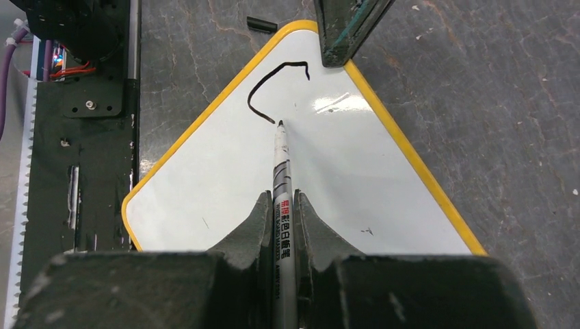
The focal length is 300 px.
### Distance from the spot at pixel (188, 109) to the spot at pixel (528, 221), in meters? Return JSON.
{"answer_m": 0.451}

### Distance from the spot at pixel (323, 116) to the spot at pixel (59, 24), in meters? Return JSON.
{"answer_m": 0.280}

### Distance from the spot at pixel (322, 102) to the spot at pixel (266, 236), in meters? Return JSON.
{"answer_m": 0.115}

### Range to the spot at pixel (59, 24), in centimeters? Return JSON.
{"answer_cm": 28.0}

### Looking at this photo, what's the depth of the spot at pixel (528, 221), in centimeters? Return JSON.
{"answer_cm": 37.0}

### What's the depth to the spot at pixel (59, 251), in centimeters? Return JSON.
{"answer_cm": 32.6}

